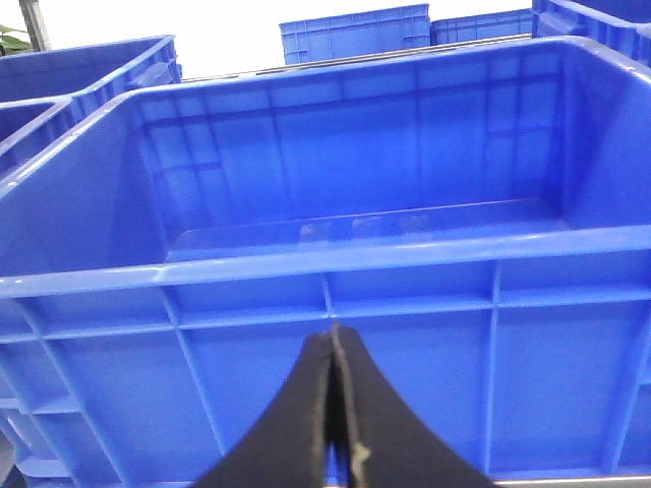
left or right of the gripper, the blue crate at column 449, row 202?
It's right for the blue crate at column 449, row 202.

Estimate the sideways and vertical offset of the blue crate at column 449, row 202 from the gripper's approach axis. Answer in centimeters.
Move 12.9 centimeters to the right and 8.0 centimeters down.

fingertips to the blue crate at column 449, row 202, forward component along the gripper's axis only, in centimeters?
39.2 centimeters in the pointing direction.

